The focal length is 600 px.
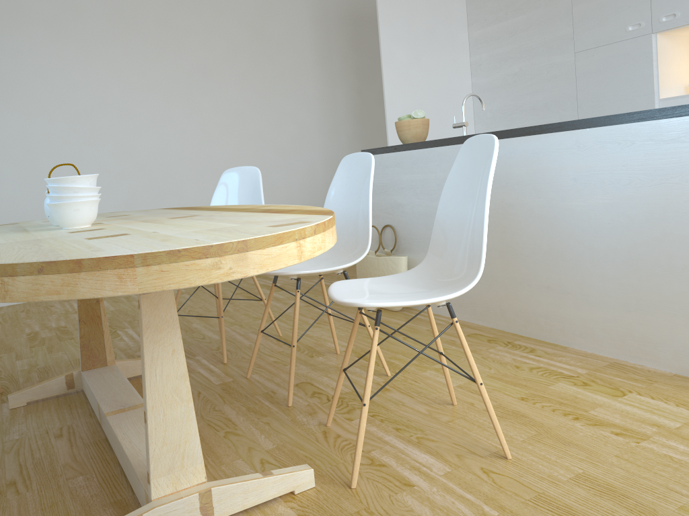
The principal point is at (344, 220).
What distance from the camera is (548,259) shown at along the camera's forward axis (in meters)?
2.57

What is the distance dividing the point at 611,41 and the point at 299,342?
303 centimetres

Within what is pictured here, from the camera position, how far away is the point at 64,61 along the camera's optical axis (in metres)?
4.89

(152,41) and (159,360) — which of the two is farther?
(152,41)

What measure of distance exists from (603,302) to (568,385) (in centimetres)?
43

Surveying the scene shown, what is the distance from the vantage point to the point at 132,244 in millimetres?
1104

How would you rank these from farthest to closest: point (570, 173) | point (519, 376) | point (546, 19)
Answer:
point (546, 19) → point (570, 173) → point (519, 376)

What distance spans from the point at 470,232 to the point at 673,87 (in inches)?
120

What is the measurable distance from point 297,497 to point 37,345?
2.43 metres

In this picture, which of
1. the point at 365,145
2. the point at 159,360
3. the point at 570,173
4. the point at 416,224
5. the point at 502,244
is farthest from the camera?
the point at 365,145

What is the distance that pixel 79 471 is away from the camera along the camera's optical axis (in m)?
1.79

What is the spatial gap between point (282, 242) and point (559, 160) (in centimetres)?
172

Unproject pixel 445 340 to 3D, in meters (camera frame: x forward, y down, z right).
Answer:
(2.77, 0.56, 0.47)

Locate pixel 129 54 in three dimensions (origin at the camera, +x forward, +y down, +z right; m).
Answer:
(5.15, -1.43, -1.86)

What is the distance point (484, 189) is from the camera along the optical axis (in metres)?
1.67

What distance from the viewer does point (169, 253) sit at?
96 cm

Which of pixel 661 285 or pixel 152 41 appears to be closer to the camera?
pixel 661 285

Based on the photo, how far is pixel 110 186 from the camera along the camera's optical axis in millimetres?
5094

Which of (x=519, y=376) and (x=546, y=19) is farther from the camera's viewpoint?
(x=546, y=19)

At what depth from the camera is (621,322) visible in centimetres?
230

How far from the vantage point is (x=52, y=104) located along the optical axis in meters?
4.85

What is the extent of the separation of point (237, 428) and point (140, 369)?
830 millimetres

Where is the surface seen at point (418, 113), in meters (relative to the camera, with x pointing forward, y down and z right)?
(3.47, -0.62, 0.43)
